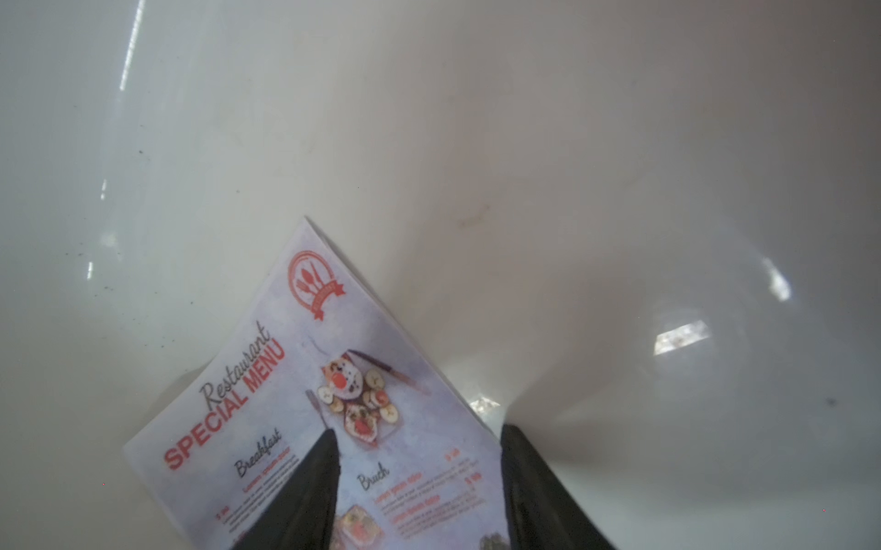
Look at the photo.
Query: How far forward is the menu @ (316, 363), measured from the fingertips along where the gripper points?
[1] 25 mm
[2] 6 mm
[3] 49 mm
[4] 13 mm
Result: 1
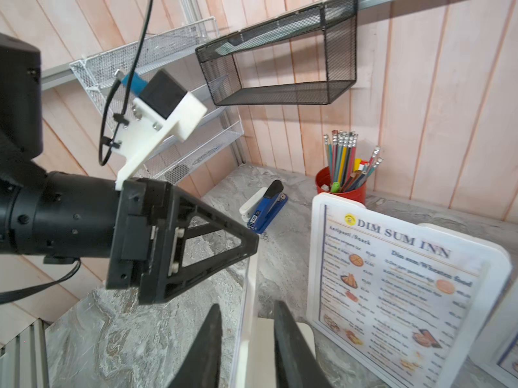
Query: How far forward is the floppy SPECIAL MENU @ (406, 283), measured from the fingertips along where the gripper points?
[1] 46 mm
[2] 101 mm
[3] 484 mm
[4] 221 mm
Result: 2
